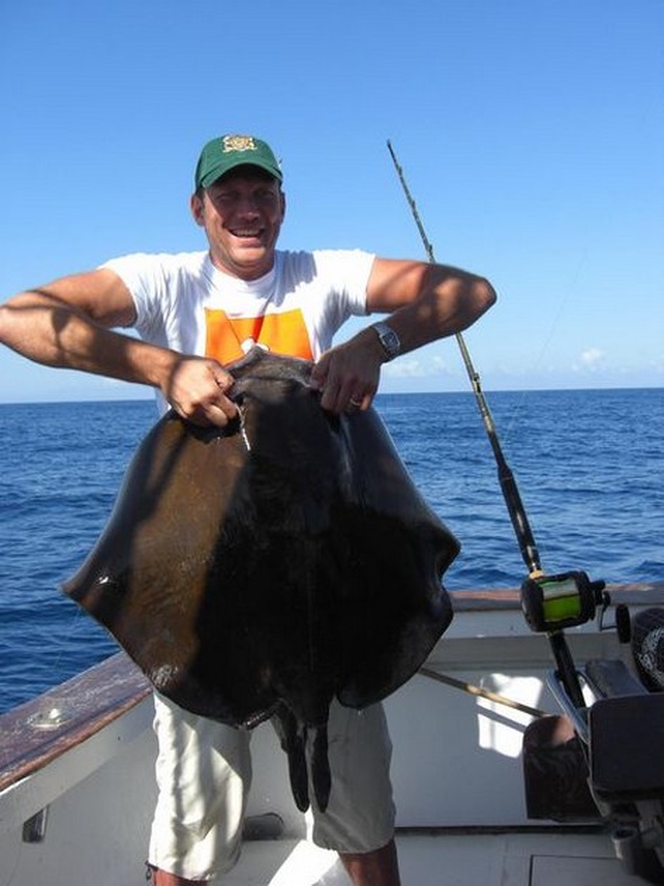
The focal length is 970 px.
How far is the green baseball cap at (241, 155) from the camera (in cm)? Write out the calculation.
Edges: (194, 174), (280, 166)
Actual size ≈ 16.8 cm
Apparent size = sqrt((280 - 194)^2 + (174 - 166)^2) = 86 px
Depth = focal length * actual size / apparent size = 970 * 16.8 / 86 = 189.5 cm
